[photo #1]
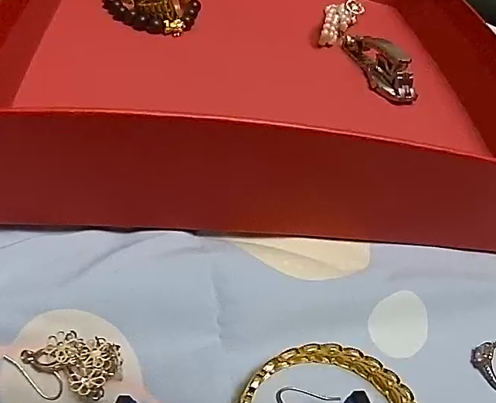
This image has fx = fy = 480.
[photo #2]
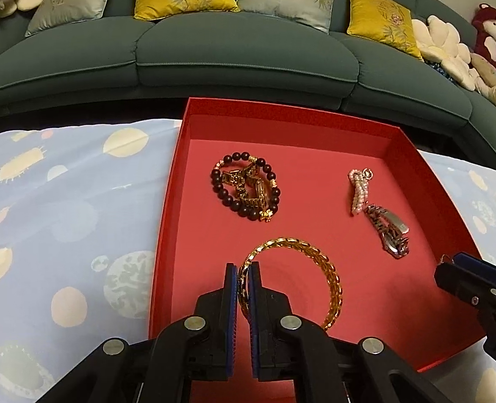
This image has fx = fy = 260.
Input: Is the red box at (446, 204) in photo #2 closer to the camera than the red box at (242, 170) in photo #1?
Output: No
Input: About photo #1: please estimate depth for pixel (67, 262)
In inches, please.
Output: 5.6
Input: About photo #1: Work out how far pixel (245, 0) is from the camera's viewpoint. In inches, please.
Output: 11.5
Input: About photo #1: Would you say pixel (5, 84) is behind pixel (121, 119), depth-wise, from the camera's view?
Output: Yes
